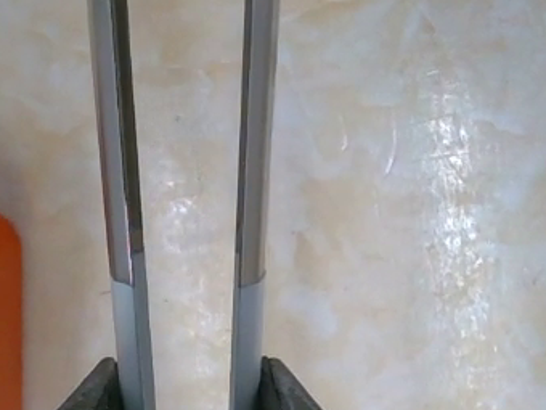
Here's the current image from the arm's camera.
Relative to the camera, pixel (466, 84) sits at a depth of 9.5 in.
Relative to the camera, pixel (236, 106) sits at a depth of 9.6 in.
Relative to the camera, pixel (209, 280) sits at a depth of 10.2 in.
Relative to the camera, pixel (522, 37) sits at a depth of 9.4 in.
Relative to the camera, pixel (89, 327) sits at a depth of 10.4 in.
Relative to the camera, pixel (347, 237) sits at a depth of 10.0 in.
